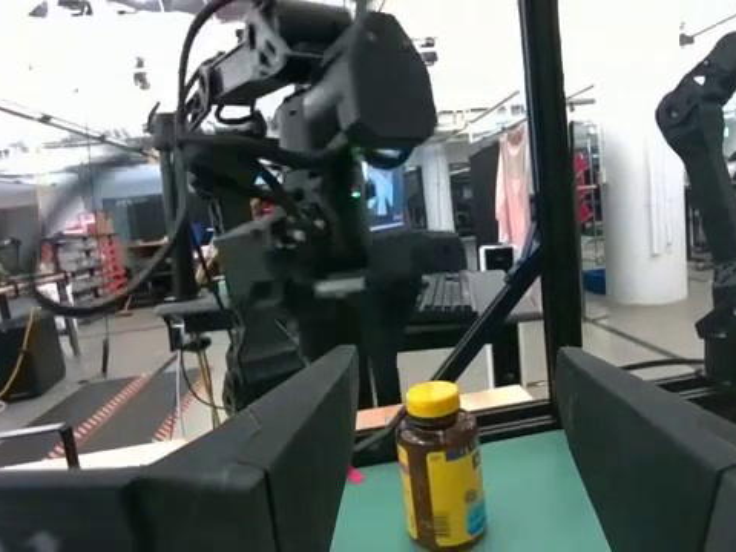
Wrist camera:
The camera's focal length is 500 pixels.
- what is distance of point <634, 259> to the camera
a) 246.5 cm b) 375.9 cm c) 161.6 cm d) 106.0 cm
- b
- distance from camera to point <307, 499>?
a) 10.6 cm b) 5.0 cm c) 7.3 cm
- c
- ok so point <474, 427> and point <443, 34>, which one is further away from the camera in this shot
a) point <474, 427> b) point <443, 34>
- b
